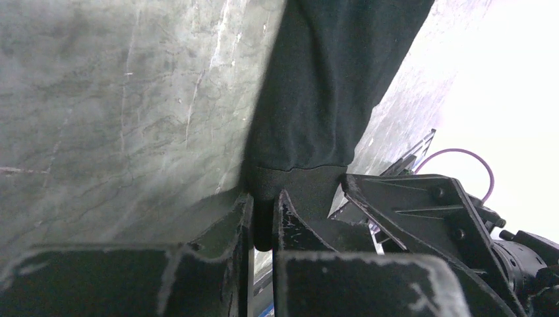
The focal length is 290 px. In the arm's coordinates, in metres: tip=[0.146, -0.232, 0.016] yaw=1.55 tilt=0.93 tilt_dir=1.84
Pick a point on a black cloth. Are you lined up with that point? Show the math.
Black cloth: pixel (344, 39)
Going straight down, the gripper lands at: (253, 185)
Error right in the image ≈ 0.064 m
Error up in the image ≈ 0.064 m
Image right, in the arm's axes = (cos(yaw), sin(yaw)) = (cos(1.55), sin(1.55)) = (0.021, 1.000)
Image up, in the arm's axes = (-sin(yaw), cos(yaw)) = (-1.000, 0.021)
Move = error right · image right + error up · image up = 0.064 · (0.021, 1.000) + 0.064 · (-1.000, 0.021) = (-0.063, 0.065) m
Target = tip + move = (0.146, -0.232) + (-0.063, 0.065) = (0.083, -0.167) m
Length of the move = √((-0.063)² + 0.065²) = 0.091 m
Lined up (within 0.02 m)? 0.091 ≥ 0.02, so no
